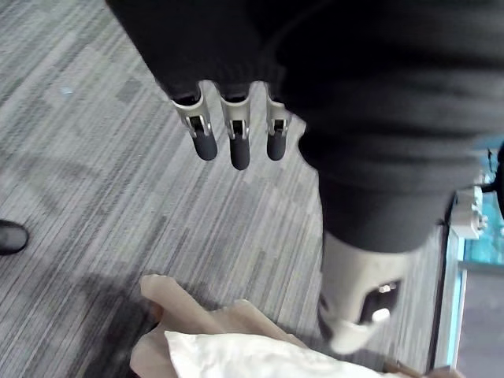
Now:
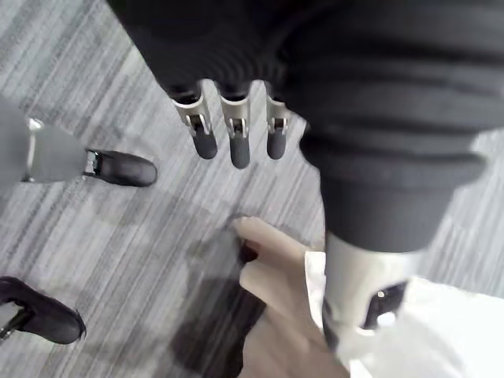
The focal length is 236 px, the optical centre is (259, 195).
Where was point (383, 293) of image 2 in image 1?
on the gripper
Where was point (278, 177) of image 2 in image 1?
[195, 221]
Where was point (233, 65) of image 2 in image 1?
on the gripper
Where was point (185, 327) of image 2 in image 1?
out of view
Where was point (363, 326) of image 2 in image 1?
on the gripper
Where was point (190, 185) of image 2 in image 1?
[83, 226]
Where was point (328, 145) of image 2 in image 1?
on the gripper
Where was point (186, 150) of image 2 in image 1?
[83, 186]
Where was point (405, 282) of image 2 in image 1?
on the gripper
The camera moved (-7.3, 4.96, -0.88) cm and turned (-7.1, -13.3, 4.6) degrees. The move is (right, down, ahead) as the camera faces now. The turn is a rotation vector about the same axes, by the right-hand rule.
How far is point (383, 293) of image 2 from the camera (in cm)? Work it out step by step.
In image 1: it moves with the camera, so can't triangulate
Estimated depth ≈ 7.3 cm
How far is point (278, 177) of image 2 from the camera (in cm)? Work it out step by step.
In image 1: (195, 221)
Lens distortion: small
Corrected for the turn = (195, 221) rotated by (7.1, 13.3, -4.6) degrees = (253, 194)
Shift in x = 253 − 278 = -25 px
Pixels from centre = 253 − 259 = -6 px
Depth = (focal length × move right − pixels from centre × move ahead) / shift = (236 × (-7.3) − (-6) × (-0.88)) / (-25) = (-1722.8 − 5.28) / (-25) = -1728.08 / (-25) = 69.1 cm
